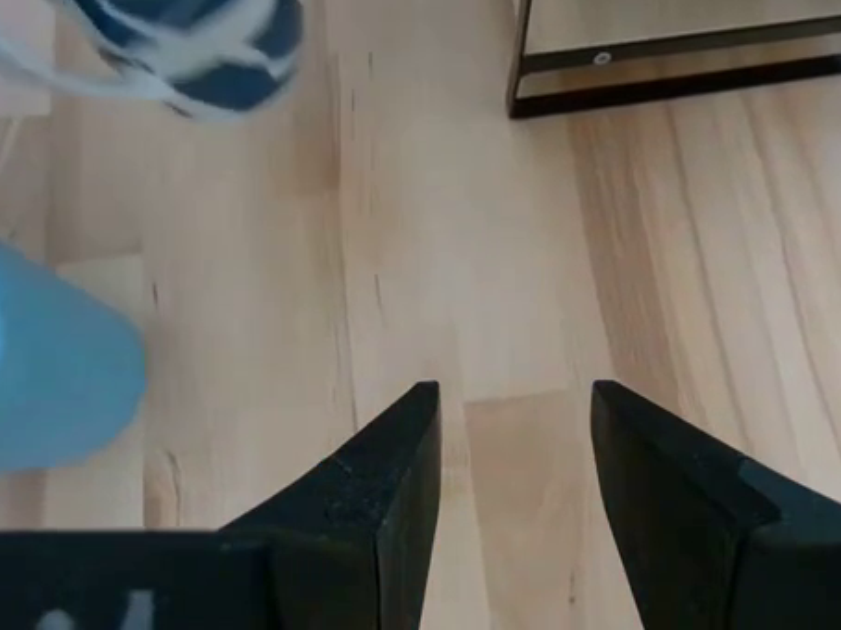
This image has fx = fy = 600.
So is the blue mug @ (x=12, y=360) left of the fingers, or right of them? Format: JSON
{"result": "left"}
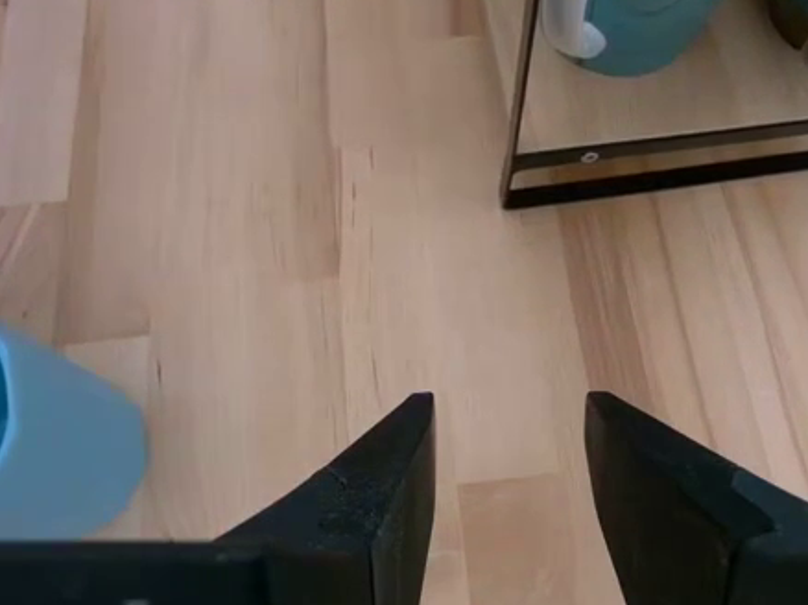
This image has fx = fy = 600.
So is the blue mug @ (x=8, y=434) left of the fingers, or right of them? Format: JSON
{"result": "left"}
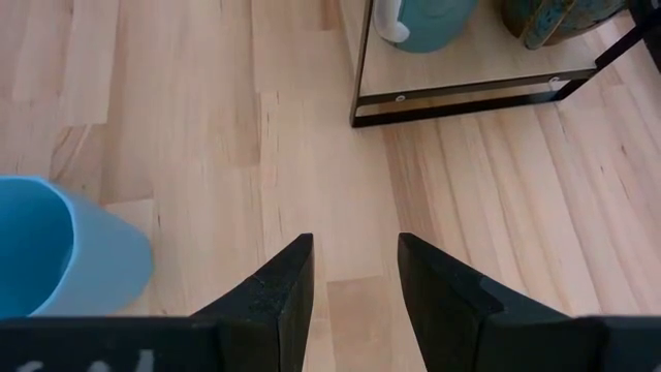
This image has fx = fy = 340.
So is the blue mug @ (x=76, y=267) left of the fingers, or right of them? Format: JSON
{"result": "left"}
